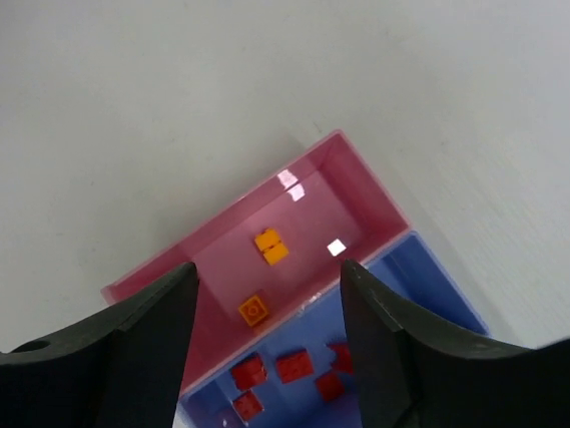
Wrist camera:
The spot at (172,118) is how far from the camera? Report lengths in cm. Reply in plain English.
Seen from the camera, the spot at (172,118) lies at a depth of 31.3 cm.

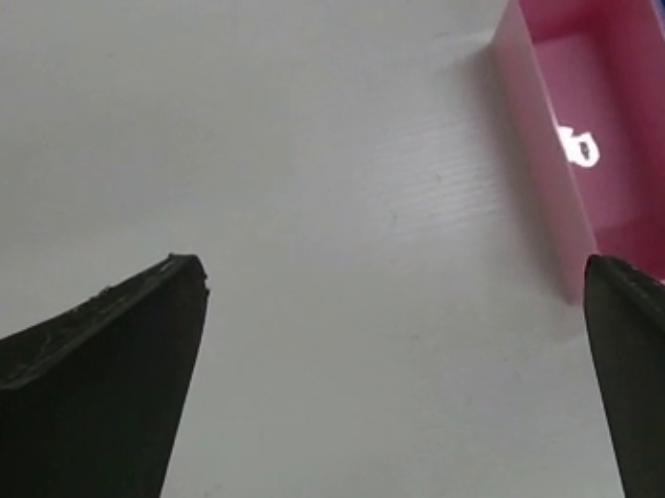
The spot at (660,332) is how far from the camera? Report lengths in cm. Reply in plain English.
Seen from the camera, the spot at (660,332) lies at a depth of 9.9 cm.

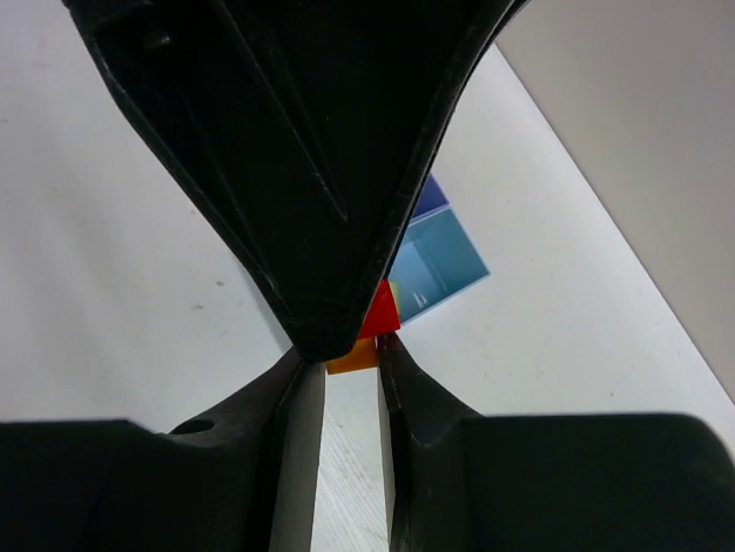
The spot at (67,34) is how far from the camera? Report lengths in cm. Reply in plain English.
Seen from the camera, the spot at (67,34) lies at a depth of 42.5 cm.

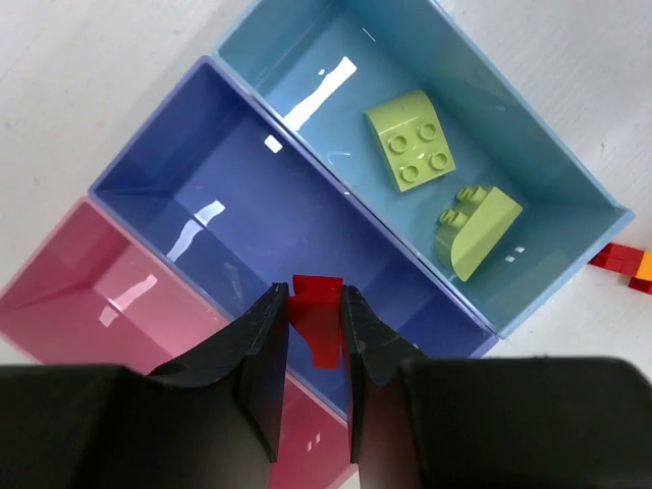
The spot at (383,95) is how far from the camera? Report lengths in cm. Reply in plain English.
Seen from the camera, the spot at (383,95) lies at a depth of 21.8 cm.

